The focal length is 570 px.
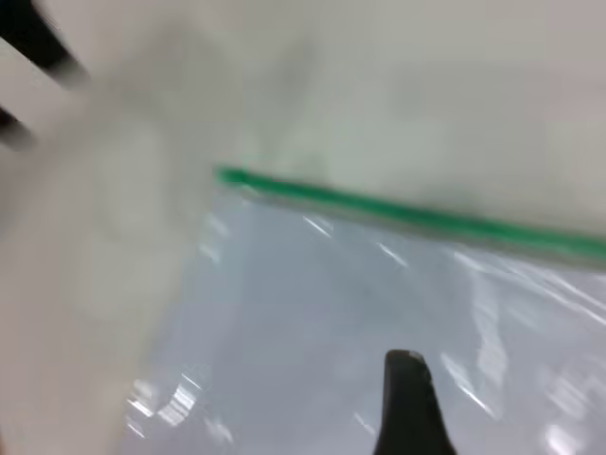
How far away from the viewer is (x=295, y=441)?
333 mm

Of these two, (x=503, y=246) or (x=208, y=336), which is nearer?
(x=503, y=246)

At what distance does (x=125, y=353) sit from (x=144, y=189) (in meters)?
0.12

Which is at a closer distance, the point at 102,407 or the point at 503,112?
the point at 503,112

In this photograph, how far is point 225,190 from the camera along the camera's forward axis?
15.87 inches

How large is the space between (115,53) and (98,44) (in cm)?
2.8

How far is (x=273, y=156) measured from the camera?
15.31 inches

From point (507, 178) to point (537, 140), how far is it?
2.4 cm

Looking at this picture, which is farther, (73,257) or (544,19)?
(73,257)

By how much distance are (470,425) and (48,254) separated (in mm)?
355

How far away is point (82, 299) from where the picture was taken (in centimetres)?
44.7

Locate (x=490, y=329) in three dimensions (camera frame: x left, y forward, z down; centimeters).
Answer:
(-9.7, 29.3, 4.9)

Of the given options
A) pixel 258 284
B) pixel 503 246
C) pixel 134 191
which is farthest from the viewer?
pixel 134 191

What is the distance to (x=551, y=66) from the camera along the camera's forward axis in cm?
31.0

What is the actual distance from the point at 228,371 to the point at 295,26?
0.24 meters

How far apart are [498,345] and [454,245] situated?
0.185 ft

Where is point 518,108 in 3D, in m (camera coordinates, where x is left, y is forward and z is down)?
(-0.119, 0.313, -0.066)

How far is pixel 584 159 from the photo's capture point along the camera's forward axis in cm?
28.9

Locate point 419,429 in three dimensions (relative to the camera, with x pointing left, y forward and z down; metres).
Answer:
(-0.020, 0.093, 0.032)

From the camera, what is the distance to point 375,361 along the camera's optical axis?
1.047 feet

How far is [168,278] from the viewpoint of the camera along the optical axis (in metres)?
0.41

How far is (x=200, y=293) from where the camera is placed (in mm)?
392

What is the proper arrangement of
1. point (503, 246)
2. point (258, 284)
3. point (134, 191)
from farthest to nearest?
point (134, 191) → point (258, 284) → point (503, 246)
